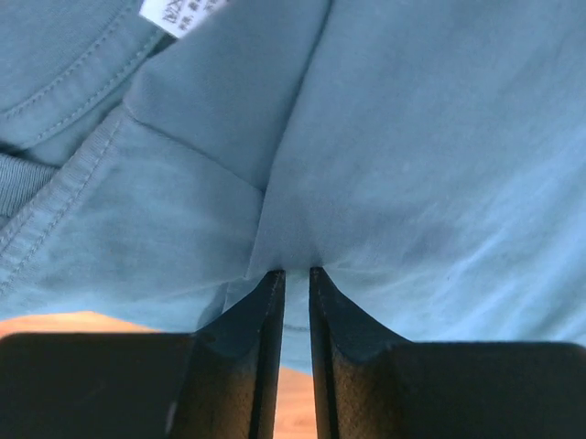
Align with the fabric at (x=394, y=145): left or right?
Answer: right
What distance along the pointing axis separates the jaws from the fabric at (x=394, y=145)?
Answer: 0.022 metres
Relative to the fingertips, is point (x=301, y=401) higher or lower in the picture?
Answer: lower
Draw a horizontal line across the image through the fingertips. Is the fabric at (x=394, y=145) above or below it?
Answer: above
